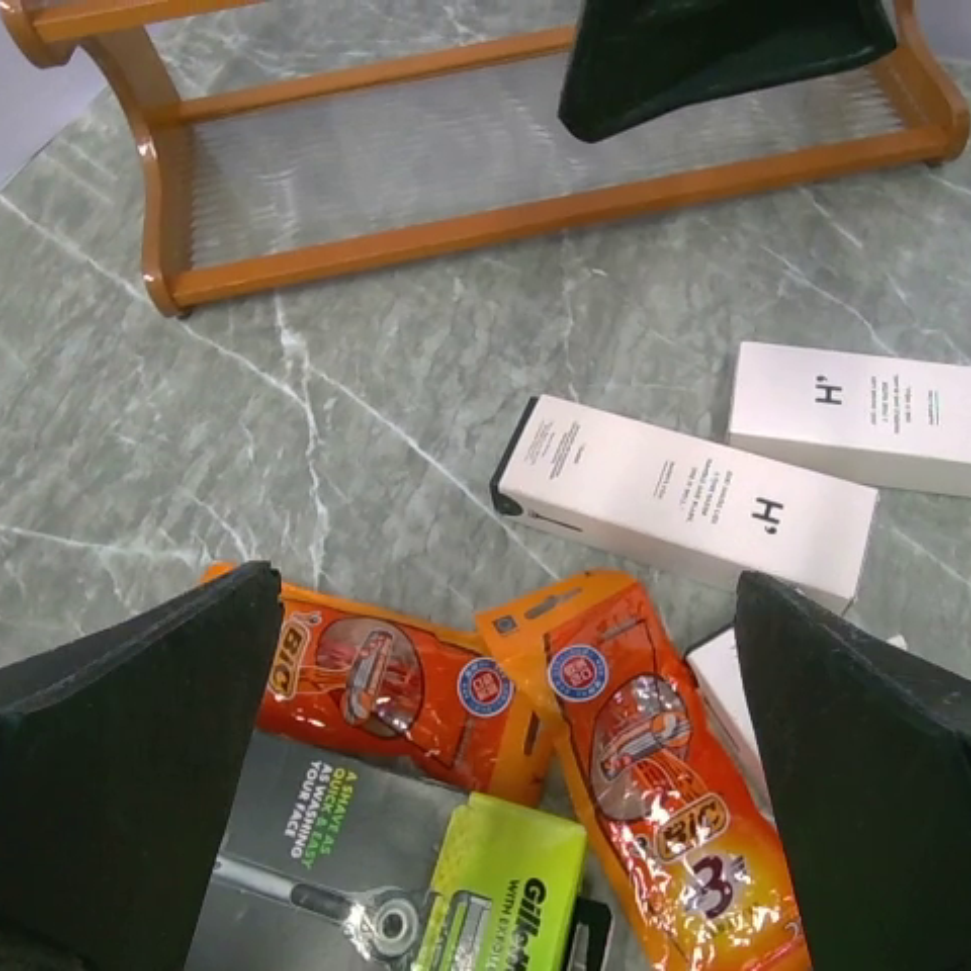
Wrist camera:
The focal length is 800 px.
- If this image were rotated 180 degrees, which side of the gripper would the lime-green-and-black pack be on, right or left?
(a) left (b) right
- b
- Which way does the lime-green-and-black pack slide in the picture if it's pulled away from the orange packet at (690, 854), right or left?
(a) left (b) right
- a
- If someone blew on the orange packet at (690, 854) from the side facing away from the middle of the photo, which way would it drift in the image, right or left?
(a) left (b) right
- a
